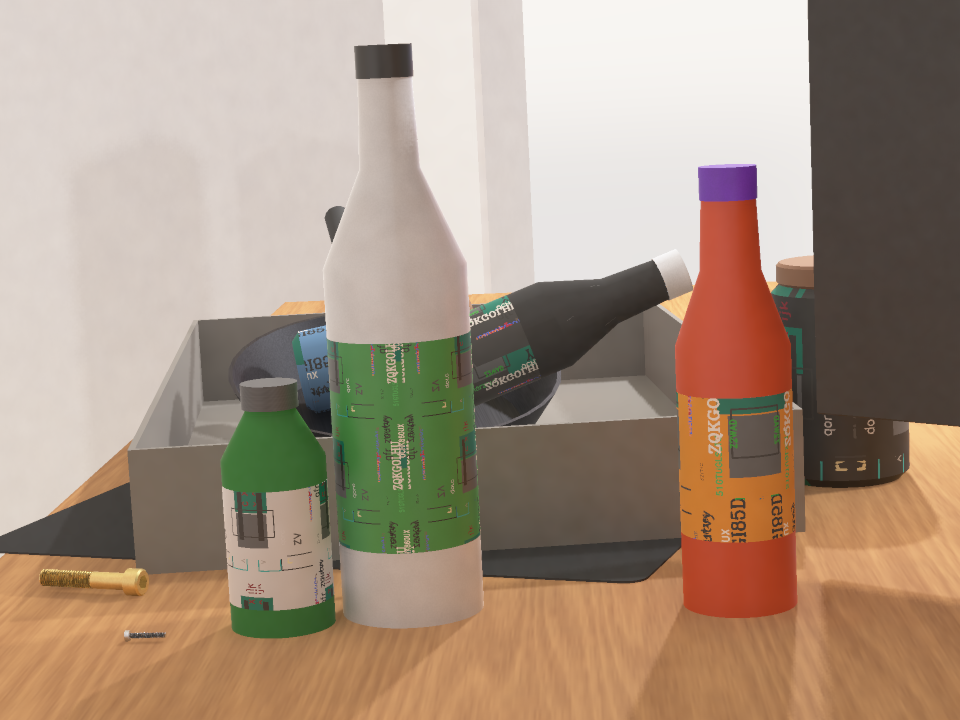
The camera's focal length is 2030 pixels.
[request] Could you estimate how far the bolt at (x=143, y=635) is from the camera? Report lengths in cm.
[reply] 105.9 centimetres
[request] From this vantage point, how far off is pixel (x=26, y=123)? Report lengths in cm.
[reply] 440.1 centimetres
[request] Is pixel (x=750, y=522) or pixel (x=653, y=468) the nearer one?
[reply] pixel (x=750, y=522)
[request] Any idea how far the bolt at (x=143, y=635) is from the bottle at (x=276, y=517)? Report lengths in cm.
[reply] 9.6 centimetres
